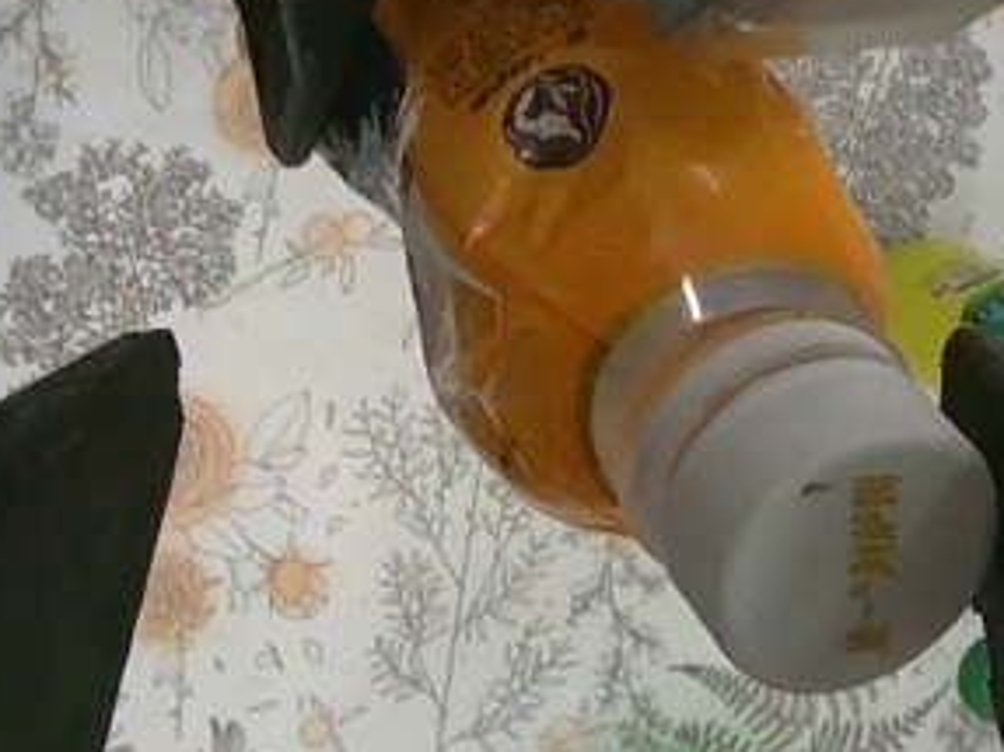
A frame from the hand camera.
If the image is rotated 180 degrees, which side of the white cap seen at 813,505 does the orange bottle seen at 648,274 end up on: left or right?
right
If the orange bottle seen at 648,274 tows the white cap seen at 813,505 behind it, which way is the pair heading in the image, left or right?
left
